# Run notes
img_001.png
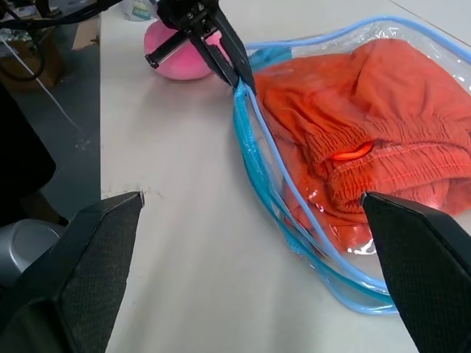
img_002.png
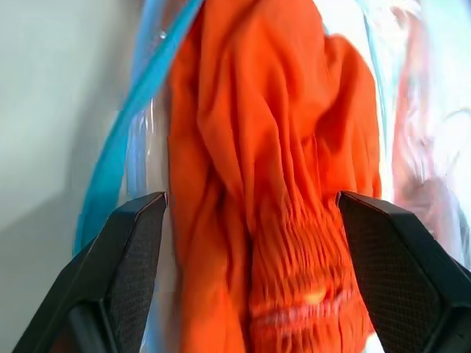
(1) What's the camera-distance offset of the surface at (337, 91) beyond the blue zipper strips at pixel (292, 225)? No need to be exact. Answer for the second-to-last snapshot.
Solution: 5 cm.
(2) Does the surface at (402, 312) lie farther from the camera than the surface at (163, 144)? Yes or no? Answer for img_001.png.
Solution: No.
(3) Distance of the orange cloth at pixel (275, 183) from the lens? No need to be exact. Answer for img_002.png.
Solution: 12 cm.
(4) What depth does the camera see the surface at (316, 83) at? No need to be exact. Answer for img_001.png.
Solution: 27 cm.
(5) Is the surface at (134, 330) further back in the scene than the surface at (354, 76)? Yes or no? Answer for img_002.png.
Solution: No.
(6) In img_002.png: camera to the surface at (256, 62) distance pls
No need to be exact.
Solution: 12 cm.
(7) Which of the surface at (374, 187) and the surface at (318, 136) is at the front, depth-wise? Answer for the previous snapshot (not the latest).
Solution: The surface at (374, 187).
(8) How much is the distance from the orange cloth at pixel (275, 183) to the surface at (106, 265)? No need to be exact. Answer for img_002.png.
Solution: 7 cm.
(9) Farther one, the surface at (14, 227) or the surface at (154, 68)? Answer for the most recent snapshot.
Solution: The surface at (154, 68).
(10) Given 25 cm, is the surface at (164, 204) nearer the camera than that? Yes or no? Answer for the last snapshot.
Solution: Yes.
